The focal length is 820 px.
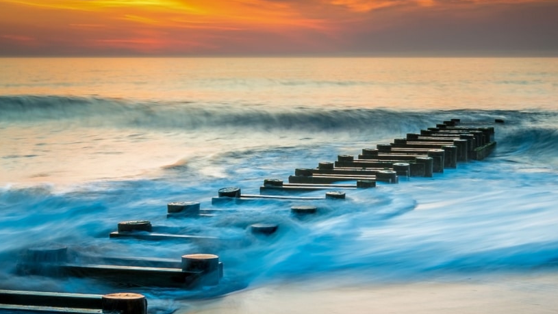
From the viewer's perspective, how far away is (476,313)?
5564mm

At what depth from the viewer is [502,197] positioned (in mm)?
12260

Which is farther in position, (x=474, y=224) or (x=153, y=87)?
(x=153, y=87)

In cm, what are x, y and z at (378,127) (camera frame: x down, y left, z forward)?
(-124, -423, 3440)

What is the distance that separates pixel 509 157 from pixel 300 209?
12.9 m

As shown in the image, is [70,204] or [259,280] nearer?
[259,280]

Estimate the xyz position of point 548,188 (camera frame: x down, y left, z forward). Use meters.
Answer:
(0.54, -4.60, 13.69)

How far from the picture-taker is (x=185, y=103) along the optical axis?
143 ft

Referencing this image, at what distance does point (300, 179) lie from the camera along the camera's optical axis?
13040 mm

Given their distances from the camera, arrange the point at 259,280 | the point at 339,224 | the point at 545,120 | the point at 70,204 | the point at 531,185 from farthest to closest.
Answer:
the point at 545,120 → the point at 531,185 → the point at 70,204 → the point at 339,224 → the point at 259,280

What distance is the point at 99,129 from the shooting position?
106 feet

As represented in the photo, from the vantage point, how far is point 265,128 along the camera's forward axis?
34.7 meters

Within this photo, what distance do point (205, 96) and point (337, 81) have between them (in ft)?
80.3

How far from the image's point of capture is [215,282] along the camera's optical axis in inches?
266

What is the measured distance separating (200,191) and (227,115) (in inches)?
1001

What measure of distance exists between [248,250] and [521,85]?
180ft

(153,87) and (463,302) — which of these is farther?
(153,87)

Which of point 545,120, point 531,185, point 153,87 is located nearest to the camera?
point 531,185

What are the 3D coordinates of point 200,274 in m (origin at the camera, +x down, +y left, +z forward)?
(0.95, 0.63, 6.65)

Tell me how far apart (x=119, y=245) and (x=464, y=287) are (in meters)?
3.48

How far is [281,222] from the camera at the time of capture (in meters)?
9.23

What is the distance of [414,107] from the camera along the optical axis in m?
39.8

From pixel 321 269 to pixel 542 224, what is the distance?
3.27 metres
